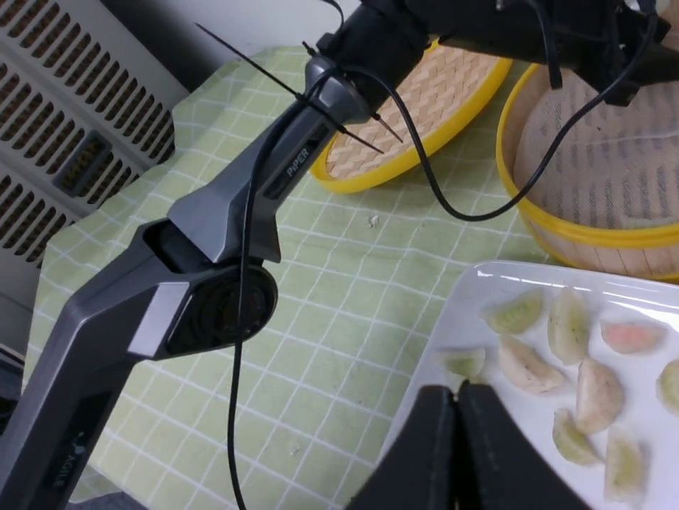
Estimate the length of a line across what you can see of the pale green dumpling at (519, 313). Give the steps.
True size ≈ 4.7 cm
Edges: (490, 327), (542, 304)
Size in pixels = √((542 − 490)² + (327 − 304)²) = 57 px
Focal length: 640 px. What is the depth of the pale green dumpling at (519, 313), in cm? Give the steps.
Depth = focal length × true size ÷ size in pixels = 640 × 4.7 ÷ 57 = 52.8 cm
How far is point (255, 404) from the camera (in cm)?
62.6
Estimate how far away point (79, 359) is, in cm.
38.7
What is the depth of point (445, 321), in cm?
56.0
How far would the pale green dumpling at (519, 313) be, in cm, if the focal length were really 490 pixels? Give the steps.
Depth = focal length × true size ÷ size in pixels = 490 × 4.7 ÷ 57 = 40.4 cm
